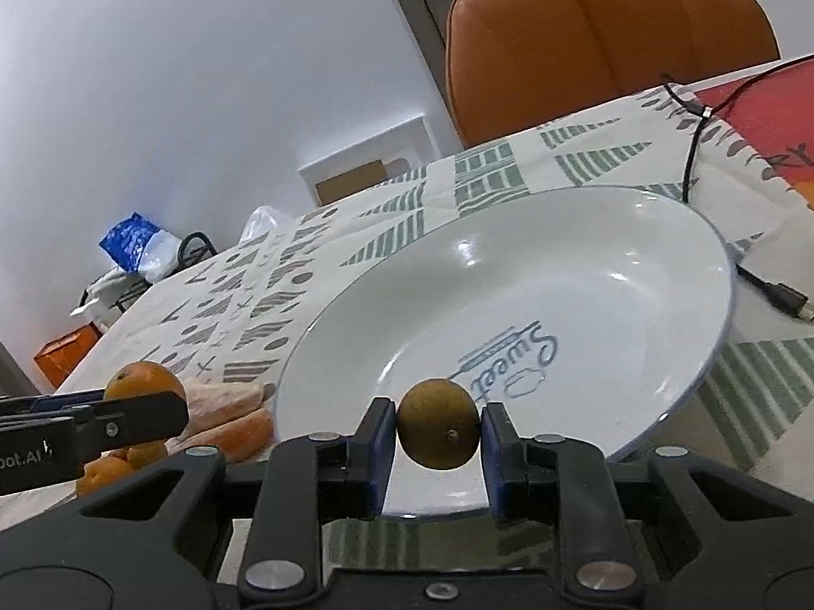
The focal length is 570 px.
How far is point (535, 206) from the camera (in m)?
0.307
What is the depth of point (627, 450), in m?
0.147
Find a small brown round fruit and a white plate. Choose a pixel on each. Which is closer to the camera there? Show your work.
Small brown round fruit: pixel (436, 414), depth: about 12.9 cm
White plate: pixel (583, 308), depth: about 26.2 cm
Compare the depths: 12.9 < 26.2
Answer: small brown round fruit
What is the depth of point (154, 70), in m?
1.681
